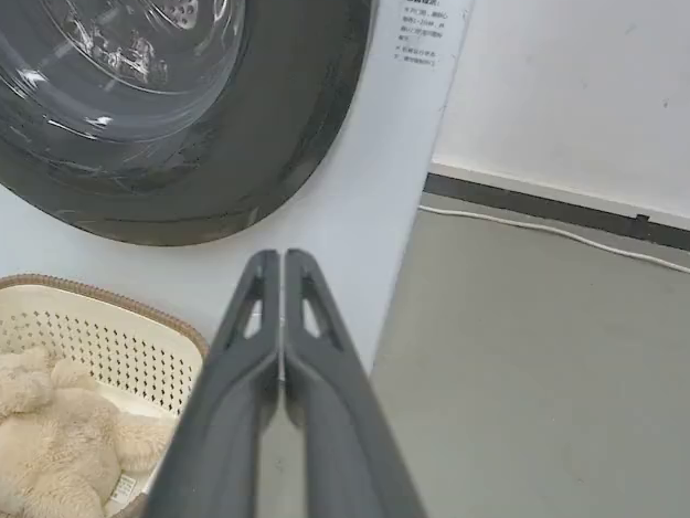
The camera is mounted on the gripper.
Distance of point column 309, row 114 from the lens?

386 mm

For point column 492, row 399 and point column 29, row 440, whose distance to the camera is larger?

point column 492, row 399

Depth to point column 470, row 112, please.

975 mm

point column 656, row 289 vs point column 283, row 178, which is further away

point column 656, row 289

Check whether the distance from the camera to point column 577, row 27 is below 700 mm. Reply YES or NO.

NO

